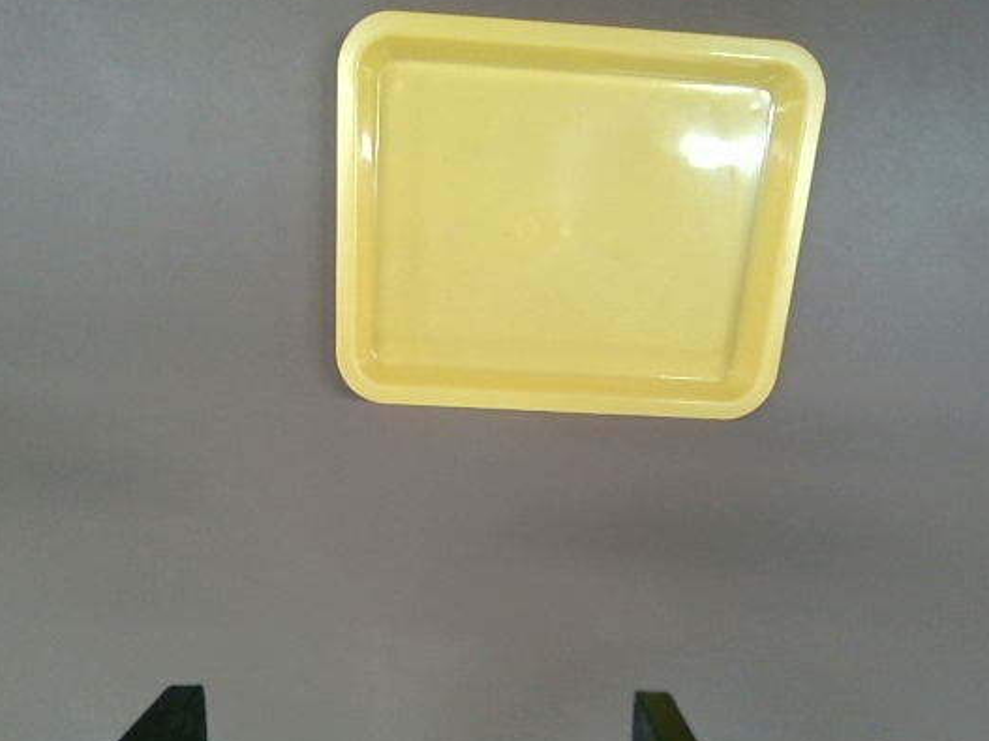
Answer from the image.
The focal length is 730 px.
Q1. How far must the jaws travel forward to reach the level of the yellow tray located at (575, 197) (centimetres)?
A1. 39.6 centimetres

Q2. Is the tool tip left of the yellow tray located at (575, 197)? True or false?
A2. true

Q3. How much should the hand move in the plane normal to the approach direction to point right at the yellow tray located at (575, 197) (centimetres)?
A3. right 8.9 centimetres / up 19.4 centimetres

